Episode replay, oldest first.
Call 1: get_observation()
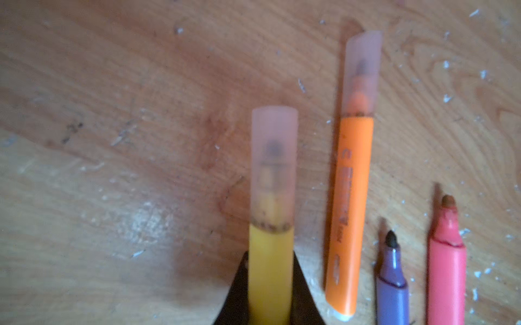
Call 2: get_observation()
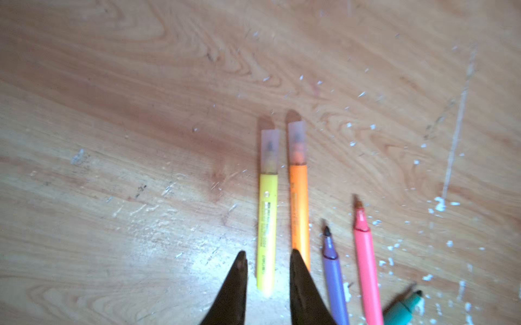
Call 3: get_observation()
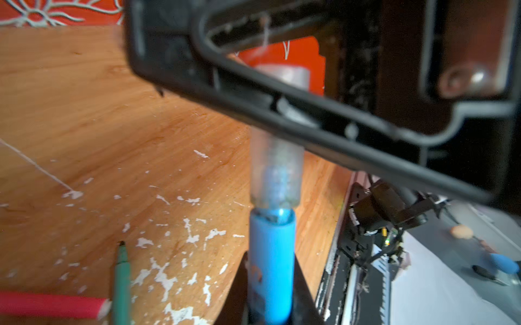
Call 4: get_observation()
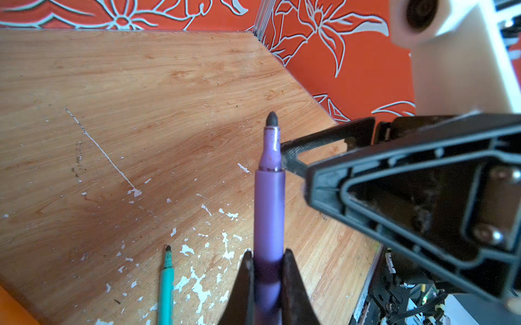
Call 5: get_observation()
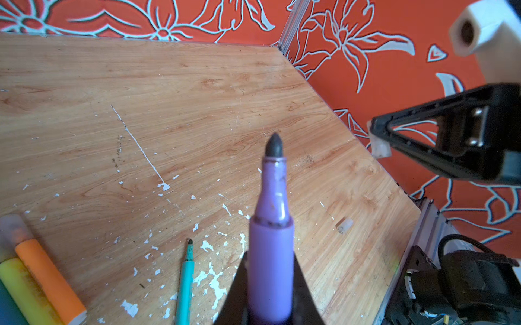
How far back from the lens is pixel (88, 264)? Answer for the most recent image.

20.8 centimeters

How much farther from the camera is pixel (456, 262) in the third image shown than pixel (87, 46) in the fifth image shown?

9.8 centimeters

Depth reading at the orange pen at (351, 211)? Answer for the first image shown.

9.0 centimeters

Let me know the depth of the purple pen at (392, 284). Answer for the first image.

10.0 centimeters

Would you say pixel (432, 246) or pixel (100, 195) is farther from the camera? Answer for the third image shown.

pixel (432, 246)

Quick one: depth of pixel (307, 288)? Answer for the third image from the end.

7.2 centimeters

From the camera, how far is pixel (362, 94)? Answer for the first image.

8.7 centimeters

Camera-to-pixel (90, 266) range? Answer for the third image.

20.5 centimeters

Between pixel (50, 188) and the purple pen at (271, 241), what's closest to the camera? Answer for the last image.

the purple pen at (271, 241)

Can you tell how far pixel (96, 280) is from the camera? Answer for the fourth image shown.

20.5 centimeters

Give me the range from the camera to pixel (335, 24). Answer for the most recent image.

61.3 centimeters

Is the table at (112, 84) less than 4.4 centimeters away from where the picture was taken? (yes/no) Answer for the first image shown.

no

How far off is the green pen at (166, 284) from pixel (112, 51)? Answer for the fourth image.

43.3 centimeters

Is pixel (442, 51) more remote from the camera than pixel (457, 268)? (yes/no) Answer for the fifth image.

yes

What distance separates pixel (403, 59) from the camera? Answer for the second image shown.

19.2 centimeters

